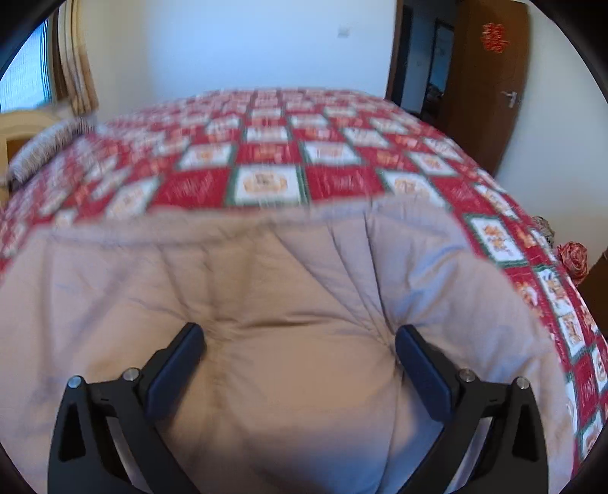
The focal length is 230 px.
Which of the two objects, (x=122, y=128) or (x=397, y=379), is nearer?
(x=397, y=379)

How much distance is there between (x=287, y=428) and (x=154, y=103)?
85.66 inches

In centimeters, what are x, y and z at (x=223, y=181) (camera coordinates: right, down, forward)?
(-9.1, -9.7, 26.8)

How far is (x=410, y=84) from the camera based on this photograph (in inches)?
102.21

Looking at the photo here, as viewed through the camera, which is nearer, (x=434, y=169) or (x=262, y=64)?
(x=434, y=169)

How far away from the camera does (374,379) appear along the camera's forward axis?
0.294 ft

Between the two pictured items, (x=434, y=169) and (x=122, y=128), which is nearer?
(x=434, y=169)

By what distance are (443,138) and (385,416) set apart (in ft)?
2.199

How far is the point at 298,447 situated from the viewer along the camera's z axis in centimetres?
6.8

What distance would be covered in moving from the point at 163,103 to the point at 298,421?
1329 mm

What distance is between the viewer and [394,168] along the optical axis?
312 millimetres

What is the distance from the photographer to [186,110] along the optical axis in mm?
625

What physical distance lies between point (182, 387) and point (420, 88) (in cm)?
436.0

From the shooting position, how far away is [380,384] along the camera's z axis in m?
0.088

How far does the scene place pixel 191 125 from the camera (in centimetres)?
46.5

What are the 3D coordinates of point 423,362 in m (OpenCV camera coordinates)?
(0.050, 0.040, 0.076)

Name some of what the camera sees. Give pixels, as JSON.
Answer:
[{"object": "padded beige garment", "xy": [265, 288]}]

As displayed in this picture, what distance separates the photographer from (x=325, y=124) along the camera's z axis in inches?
17.34
